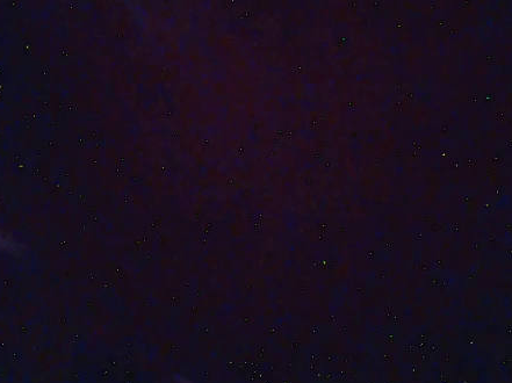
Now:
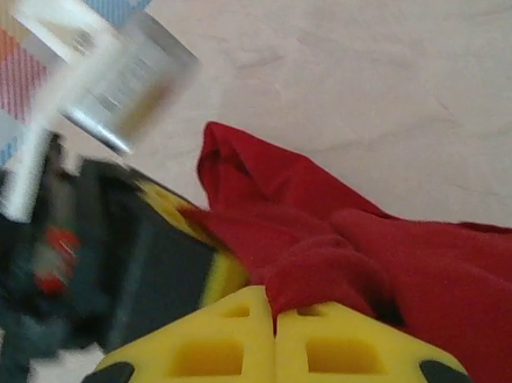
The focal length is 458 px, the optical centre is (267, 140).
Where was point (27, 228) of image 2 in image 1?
out of view
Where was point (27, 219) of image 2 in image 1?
out of view
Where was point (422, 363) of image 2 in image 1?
on the gripper
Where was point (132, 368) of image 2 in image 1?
on the gripper
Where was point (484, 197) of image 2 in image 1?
out of view
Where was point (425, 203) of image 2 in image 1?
out of view
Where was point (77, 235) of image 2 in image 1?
out of view
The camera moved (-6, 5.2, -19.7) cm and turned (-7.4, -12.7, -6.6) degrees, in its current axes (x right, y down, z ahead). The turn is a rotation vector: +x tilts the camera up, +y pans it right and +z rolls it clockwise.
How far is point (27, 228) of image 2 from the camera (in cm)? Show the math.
Match in image 1: out of view, so can't triangulate
Depth by eye ≈ 14.6 cm
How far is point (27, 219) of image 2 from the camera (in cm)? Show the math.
Match in image 1: out of view, so can't triangulate
Depth by eye ≈ 14.8 cm
